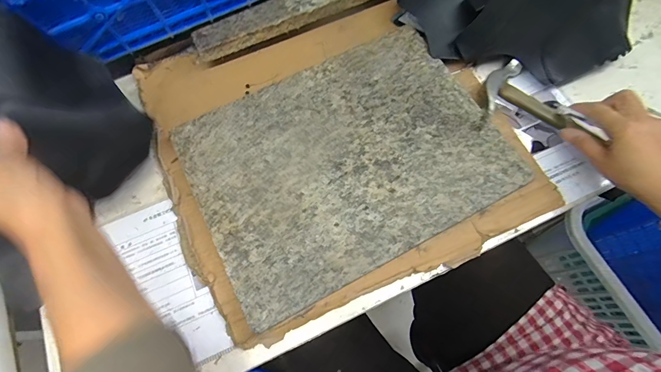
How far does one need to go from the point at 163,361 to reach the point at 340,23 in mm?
505

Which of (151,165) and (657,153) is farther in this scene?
(151,165)

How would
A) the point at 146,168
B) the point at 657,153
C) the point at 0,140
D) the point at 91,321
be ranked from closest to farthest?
the point at 91,321, the point at 0,140, the point at 657,153, the point at 146,168

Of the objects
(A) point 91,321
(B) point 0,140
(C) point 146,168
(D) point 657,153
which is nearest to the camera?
(A) point 91,321

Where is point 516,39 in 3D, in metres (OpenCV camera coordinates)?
(0.264, -0.208, 0.493)

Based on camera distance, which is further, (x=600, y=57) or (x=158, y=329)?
(x=600, y=57)

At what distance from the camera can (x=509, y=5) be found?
471 mm

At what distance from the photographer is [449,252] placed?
1.433 ft

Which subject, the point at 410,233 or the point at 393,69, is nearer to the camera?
the point at 410,233

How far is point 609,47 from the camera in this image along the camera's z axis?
49.2 cm

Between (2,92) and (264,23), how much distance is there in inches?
12.72

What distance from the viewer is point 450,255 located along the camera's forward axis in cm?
43.5

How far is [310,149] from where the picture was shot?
0.468 meters

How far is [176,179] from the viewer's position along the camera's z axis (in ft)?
1.563

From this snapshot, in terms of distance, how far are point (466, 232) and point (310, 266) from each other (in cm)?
20.3

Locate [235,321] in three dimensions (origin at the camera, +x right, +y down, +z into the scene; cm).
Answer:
(-11.2, 16.0, 41.1)

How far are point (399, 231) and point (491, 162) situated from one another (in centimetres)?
15.7

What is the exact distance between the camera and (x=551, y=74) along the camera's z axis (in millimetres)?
510

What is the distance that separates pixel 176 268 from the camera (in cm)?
44.0

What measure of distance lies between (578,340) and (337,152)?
0.384 meters

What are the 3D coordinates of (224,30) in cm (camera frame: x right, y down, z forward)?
(-15.7, -23.0, 51.6)

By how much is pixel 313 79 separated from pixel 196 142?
0.618 feet

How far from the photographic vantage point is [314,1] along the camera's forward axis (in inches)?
20.90
